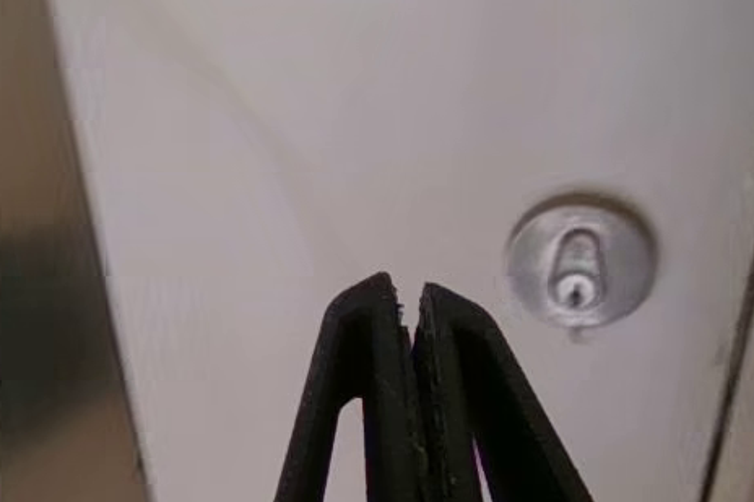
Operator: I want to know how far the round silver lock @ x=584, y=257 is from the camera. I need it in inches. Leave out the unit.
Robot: 13.9
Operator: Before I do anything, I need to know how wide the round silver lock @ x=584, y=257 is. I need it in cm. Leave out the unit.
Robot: 5.0
